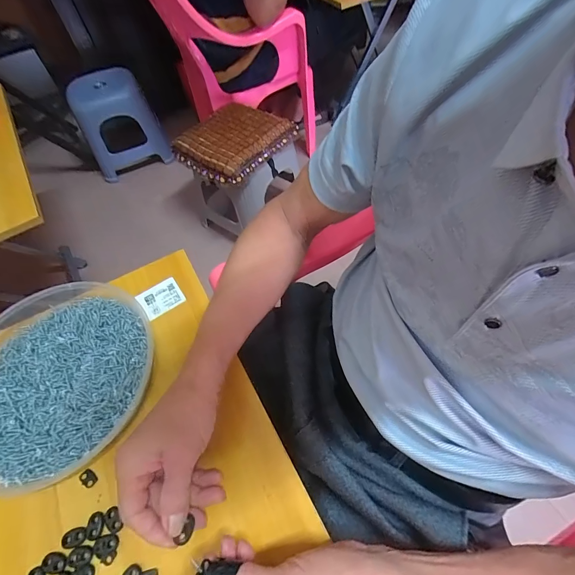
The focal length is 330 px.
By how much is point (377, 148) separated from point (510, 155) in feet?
0.40

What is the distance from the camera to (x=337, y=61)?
1.34 metres

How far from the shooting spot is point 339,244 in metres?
0.48

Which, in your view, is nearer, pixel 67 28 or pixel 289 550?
pixel 289 550

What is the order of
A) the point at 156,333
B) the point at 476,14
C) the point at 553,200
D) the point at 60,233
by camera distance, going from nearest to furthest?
the point at 553,200
the point at 476,14
the point at 156,333
the point at 60,233

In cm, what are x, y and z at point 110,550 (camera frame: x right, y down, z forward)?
(-16.1, 23.9, 29.7)

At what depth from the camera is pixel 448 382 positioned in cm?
27.6

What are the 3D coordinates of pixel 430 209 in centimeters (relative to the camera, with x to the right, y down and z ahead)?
(11.3, -6.2, 25.9)

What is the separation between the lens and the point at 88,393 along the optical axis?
36.3cm

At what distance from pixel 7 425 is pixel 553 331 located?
0.49 meters

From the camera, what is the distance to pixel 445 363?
27.4cm

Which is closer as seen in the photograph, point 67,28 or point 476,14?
point 476,14

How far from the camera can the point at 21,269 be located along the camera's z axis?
3.343 ft

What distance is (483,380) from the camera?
0.25 m

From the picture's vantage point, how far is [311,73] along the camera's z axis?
115.0 cm

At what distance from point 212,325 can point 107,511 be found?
206 millimetres

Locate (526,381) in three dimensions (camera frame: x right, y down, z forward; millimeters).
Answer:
(164, 64, 223)

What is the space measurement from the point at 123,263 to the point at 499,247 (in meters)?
1.22

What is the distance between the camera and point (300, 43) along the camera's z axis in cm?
106.6

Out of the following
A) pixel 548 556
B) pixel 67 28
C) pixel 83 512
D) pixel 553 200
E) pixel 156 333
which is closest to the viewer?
pixel 553 200

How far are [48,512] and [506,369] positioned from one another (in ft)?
1.40

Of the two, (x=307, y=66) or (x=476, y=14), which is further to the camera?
(x=307, y=66)

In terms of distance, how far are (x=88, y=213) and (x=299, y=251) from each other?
1028 mm
